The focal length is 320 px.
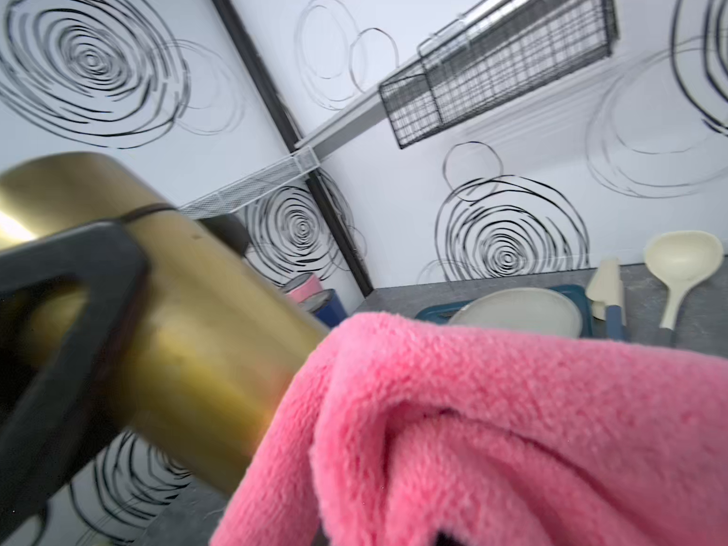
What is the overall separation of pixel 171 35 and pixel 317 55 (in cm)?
30.8

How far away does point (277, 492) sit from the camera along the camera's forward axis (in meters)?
0.068

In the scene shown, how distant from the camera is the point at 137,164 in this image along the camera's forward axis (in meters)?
0.630

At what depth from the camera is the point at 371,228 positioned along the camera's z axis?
875mm

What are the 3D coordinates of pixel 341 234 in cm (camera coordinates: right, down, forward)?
(-6.1, -10.4, 92.2)

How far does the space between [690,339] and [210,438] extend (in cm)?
47.9

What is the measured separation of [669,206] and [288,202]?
0.769 metres

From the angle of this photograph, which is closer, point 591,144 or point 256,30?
point 591,144

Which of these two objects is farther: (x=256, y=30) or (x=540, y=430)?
(x=256, y=30)

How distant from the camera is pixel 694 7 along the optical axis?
35.0cm

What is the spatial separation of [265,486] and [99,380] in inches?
2.14

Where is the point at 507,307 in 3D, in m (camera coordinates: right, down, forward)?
(0.242, 0.053, 0.515)

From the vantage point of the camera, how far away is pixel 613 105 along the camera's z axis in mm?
439

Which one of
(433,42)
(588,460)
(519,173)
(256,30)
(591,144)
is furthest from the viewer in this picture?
(256,30)

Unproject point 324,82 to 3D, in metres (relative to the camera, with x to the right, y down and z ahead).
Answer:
(-0.088, -0.408, 0.725)

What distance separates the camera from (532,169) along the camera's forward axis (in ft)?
1.806

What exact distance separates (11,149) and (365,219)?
2.161 feet

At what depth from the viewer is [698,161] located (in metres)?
0.408

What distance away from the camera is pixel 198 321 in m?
0.093

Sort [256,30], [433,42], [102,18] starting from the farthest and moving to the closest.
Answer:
[256,30] > [102,18] > [433,42]

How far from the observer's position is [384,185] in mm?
781

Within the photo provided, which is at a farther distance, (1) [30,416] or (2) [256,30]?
(2) [256,30]

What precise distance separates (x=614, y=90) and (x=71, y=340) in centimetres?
61.5
